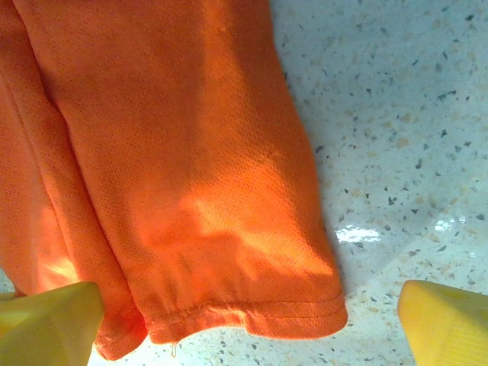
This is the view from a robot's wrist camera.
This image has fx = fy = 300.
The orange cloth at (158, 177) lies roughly 0.073 m from the fingertips.
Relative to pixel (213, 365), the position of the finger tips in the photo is higher.
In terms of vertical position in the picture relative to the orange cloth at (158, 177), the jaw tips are further down.
